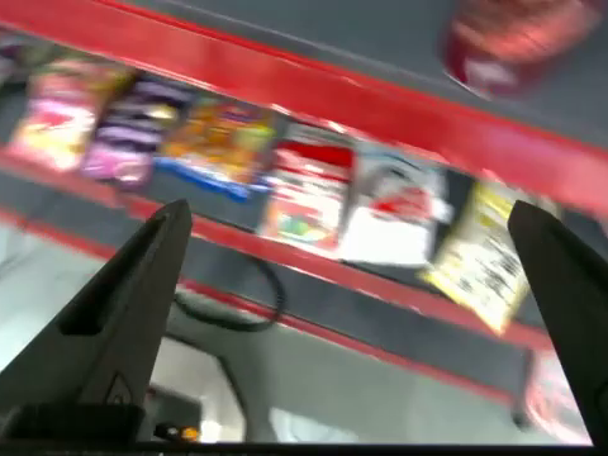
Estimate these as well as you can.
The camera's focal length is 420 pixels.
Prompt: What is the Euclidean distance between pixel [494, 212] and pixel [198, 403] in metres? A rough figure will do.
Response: 0.66 m

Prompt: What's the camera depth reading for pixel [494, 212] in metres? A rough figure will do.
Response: 0.65 m

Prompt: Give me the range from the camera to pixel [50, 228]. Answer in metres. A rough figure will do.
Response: 1.05 m

